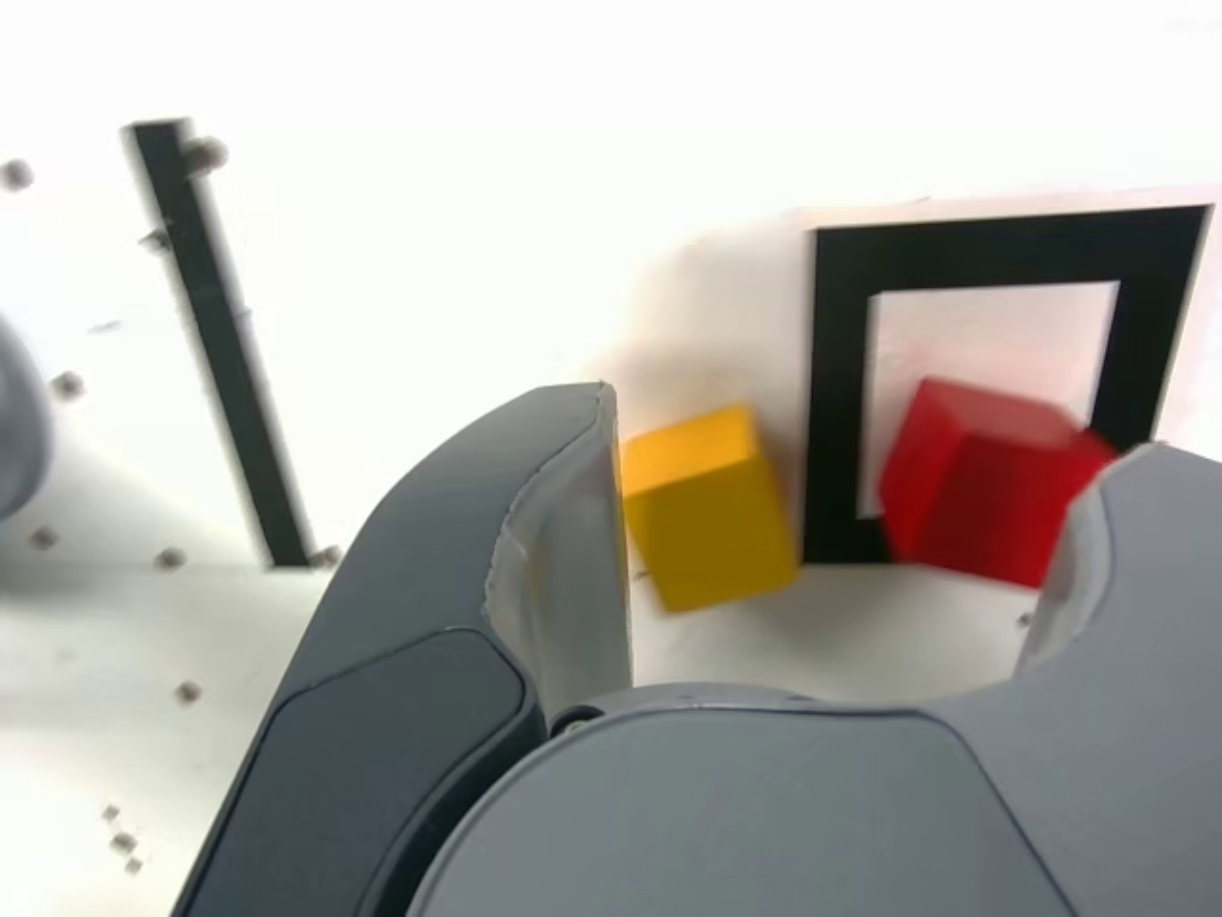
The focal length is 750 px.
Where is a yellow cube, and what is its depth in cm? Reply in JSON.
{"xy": [707, 509], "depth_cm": 19.9}
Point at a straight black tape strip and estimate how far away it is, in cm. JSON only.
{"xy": [220, 344], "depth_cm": 23.6}
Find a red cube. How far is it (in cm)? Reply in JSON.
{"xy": [984, 480], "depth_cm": 18.0}
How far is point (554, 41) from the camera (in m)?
0.187
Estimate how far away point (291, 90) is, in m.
0.201
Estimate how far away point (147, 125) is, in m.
0.209
